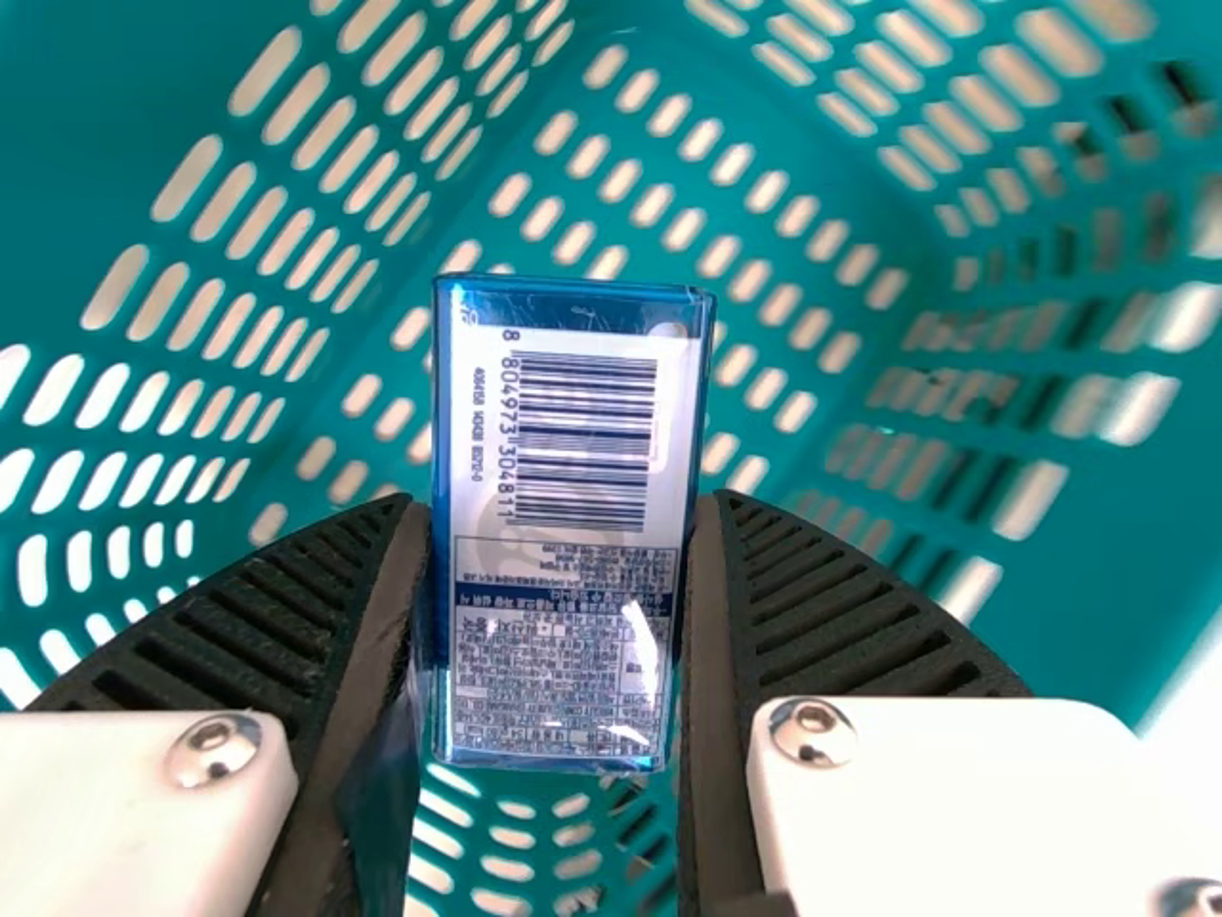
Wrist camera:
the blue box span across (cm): 4
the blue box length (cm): 8
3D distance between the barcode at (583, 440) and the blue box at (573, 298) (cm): 2
